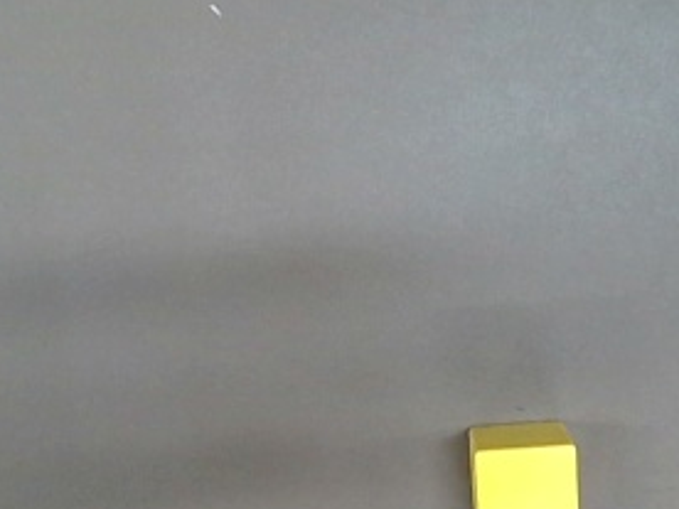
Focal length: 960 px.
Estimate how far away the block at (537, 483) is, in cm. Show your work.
Actual span ≈ 5.2 cm
Opposite edges: (470, 487), (578, 481)
Span in pixels = √((578 − 470)² + (487 − 481)²) = 108 px
Distance from the camera = focal length × actual span ÷ span in pixels = 960 × 5.2 ÷ 108 = 46.2 cm
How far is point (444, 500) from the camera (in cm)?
51.6
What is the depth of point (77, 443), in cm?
51.1
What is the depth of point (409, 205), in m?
0.482
